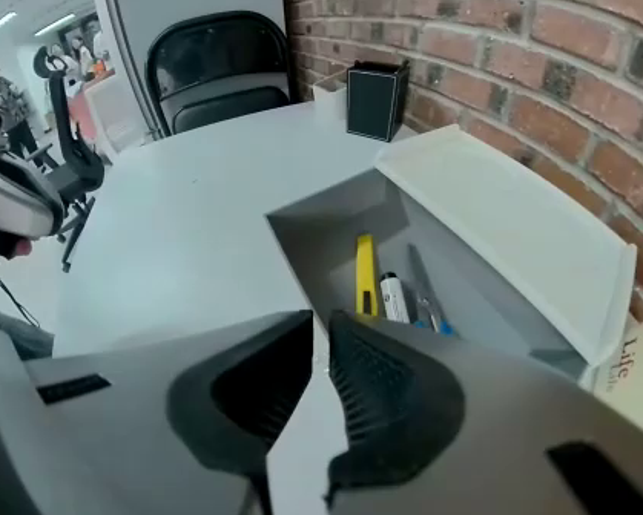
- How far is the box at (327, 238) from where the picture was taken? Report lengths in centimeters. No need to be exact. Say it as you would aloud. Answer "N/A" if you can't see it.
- Twenty-three centimetres
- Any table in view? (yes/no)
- Yes
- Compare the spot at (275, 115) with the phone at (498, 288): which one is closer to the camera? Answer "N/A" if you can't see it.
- N/A
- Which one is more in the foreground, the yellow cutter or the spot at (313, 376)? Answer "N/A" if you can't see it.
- The spot at (313, 376)
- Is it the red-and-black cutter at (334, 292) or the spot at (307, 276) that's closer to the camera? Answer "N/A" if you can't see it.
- N/A
